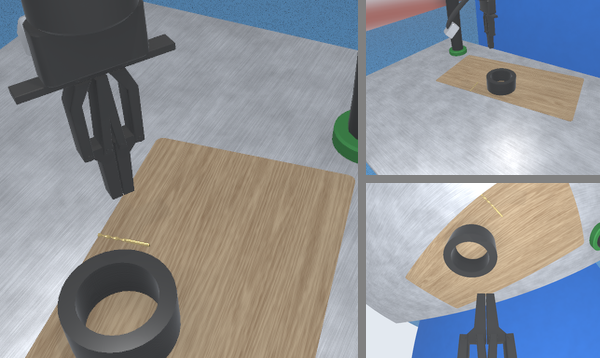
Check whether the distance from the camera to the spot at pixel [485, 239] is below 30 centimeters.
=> Yes
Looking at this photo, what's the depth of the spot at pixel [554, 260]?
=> About 28 centimeters
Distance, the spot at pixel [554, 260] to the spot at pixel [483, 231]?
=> About 22 centimeters
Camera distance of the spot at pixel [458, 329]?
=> About 74 centimeters
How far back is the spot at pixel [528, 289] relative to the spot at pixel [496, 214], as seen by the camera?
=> About 16 centimeters
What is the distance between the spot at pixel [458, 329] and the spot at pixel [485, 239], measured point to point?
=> About 76 centimeters
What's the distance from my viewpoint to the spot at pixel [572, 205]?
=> About 17 centimeters
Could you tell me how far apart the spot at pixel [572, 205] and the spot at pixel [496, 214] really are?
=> About 18 centimeters
